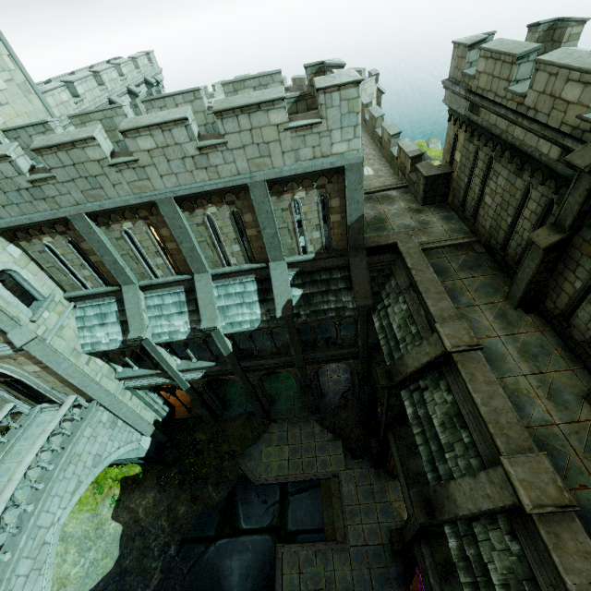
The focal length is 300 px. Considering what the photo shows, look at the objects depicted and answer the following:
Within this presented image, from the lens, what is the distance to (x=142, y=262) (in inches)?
471

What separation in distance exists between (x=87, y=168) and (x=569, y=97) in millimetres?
13053

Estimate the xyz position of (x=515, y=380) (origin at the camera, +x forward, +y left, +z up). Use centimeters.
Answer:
(788, -588, -228)

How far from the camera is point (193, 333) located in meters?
13.1

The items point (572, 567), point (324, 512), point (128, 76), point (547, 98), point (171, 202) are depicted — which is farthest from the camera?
point (128, 76)

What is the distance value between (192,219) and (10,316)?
7.25 meters

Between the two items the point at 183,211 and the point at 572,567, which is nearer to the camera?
the point at 572,567

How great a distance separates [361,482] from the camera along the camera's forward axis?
1566 centimetres

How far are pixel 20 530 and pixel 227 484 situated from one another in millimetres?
9046

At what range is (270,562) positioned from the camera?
14.2m

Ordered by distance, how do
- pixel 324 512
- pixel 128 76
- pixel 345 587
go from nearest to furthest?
pixel 345 587 → pixel 324 512 → pixel 128 76

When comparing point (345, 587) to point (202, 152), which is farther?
point (345, 587)

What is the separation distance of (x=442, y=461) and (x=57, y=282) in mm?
15884

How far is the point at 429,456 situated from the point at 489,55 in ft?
40.6

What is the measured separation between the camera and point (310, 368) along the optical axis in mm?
15773

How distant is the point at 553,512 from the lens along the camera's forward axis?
535 cm

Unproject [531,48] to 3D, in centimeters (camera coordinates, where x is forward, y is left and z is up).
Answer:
(812, -649, 679)

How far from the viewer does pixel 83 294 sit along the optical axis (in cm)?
1284

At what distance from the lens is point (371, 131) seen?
857 inches

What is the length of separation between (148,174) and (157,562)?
59.6 feet

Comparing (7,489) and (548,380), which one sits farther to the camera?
(7,489)

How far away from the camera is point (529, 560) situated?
18.7 ft

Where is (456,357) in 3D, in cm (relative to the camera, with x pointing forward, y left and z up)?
(790, -431, -167)
